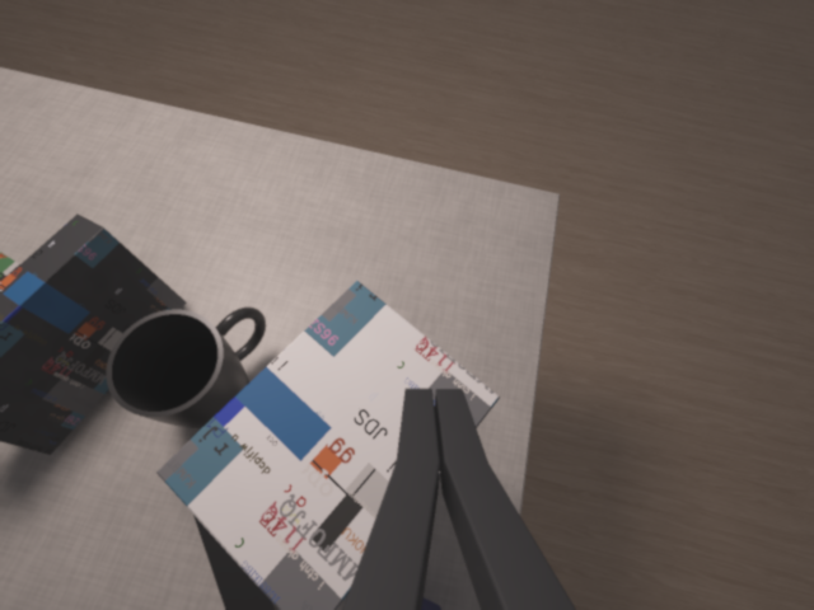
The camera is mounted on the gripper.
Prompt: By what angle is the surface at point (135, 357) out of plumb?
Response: About 2 degrees

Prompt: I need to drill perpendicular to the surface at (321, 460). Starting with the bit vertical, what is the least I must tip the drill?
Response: About 0 degrees

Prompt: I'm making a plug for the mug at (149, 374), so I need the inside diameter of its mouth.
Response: About 0.074 m

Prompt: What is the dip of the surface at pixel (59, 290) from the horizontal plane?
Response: About 76 degrees

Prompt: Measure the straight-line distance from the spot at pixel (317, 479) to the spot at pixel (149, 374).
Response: About 0.245 m

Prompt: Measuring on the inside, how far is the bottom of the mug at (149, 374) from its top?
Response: About 0.096 m

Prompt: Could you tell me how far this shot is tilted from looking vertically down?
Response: About 24 degrees

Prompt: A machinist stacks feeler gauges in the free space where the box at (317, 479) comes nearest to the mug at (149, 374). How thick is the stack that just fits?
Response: About 0.059 m

